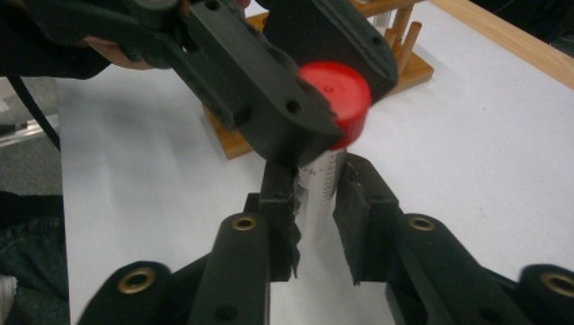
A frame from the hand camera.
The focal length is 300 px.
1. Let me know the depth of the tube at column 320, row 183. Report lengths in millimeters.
The tube at column 320, row 183 sits about 92 millimeters away.
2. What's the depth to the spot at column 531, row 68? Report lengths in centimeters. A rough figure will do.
The camera is 34 centimeters from the spot at column 531, row 68.
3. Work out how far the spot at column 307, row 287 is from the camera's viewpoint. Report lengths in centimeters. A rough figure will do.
20 centimeters or so.
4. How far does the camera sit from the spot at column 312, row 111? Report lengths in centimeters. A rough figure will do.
Roughly 6 centimeters from the viewpoint.
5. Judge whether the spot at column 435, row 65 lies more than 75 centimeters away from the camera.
no
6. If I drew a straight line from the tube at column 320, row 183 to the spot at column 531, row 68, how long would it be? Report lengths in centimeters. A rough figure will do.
They're about 39 centimeters apart.
